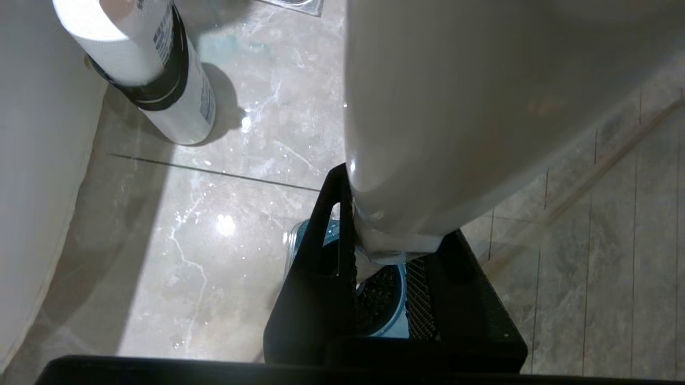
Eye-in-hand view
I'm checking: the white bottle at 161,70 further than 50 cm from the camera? no
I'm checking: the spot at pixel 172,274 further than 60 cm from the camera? no
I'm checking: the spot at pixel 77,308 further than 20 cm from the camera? yes
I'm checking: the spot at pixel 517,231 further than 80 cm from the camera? no
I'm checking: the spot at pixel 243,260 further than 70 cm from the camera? no
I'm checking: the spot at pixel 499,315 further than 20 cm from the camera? no
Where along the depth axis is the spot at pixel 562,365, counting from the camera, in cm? roughly 47.2 cm
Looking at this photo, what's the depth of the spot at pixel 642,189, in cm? roughly 53.2 cm
